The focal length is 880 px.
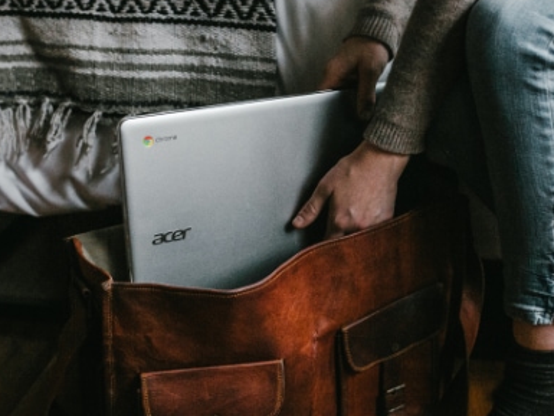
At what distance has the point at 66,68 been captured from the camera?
1.07 metres

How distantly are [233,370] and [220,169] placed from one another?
0.68 feet

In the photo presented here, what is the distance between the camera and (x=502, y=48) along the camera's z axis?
0.86 meters

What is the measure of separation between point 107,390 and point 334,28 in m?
0.49

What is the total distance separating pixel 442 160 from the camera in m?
1.00

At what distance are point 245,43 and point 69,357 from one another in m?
0.42

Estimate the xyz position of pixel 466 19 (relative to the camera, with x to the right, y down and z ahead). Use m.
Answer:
(0.19, -0.19, 0.92)

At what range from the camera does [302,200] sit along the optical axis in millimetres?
987

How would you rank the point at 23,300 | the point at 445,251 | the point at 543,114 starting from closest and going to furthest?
1. the point at 543,114
2. the point at 445,251
3. the point at 23,300

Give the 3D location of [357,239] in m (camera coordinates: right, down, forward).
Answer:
(0.08, 0.03, 0.93)

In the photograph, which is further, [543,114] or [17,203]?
[17,203]

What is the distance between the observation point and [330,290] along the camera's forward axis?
0.93m

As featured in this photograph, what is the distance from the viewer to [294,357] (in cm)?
91

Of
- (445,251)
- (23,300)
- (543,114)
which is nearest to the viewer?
(543,114)

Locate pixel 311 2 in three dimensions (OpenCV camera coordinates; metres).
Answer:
(0.04, -0.24, 1.04)

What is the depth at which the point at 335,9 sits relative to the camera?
41.2 inches

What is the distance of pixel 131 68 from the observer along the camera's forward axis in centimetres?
105

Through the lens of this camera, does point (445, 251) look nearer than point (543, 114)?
No

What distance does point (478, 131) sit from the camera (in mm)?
941

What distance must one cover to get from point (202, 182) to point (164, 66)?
0.70 feet

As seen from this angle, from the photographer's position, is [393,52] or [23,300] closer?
[393,52]

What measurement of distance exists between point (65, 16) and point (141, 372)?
17.7 inches

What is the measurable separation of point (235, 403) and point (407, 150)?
32cm
